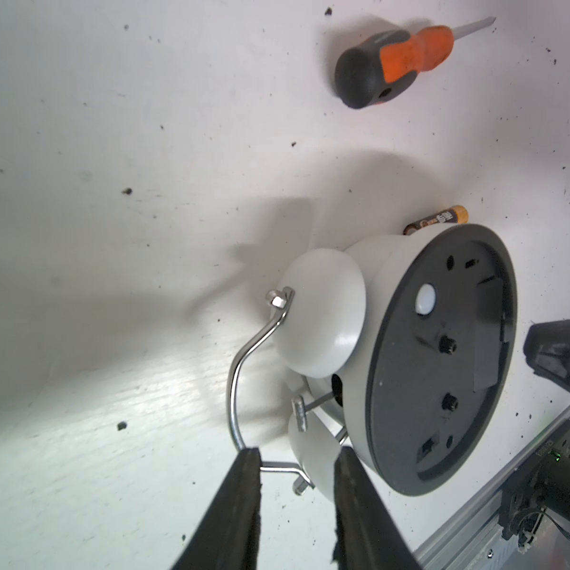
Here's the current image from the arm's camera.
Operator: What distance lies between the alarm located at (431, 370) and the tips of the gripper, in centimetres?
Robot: around 7.4 centimetres
